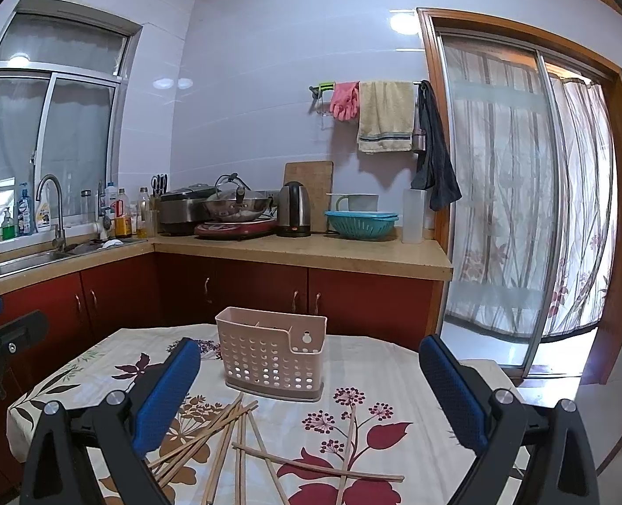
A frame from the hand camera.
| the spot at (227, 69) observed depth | 1.394 m |
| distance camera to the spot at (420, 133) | 0.999 m |
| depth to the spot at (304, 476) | 0.259 m |
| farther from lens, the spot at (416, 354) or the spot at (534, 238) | the spot at (534, 238) |
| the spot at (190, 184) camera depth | 1.607 m |
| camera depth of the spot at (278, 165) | 1.367 m |
